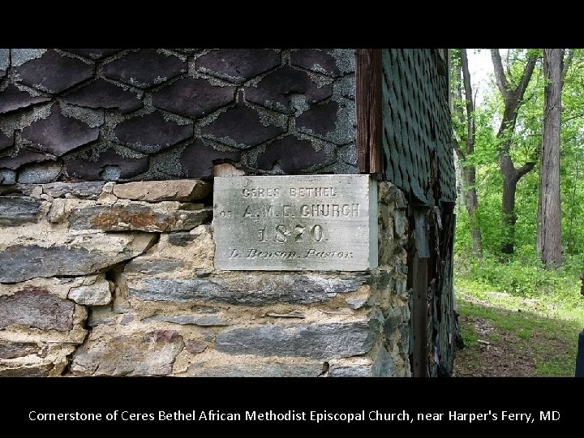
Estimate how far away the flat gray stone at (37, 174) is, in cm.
243.4
